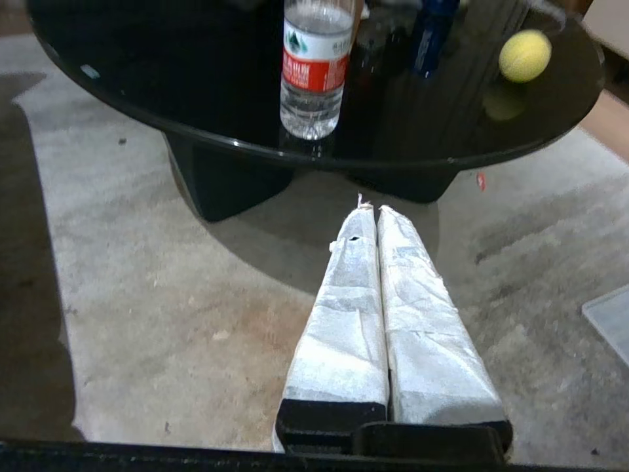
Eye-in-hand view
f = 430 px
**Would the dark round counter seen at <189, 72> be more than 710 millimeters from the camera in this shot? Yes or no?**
no

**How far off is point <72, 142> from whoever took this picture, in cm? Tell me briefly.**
Looking through the camera, point <72, 142> is about 103.9 centimeters away.

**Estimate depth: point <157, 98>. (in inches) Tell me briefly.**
In this image, the depth of point <157, 98> is roughly 19.0 inches.

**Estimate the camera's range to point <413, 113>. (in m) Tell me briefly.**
Point <413, 113> is at a depth of 0.518 meters.

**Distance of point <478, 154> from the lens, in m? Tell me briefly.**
Point <478, 154> appears at a camera distance of 0.477 meters.

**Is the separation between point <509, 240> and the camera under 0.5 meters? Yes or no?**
no

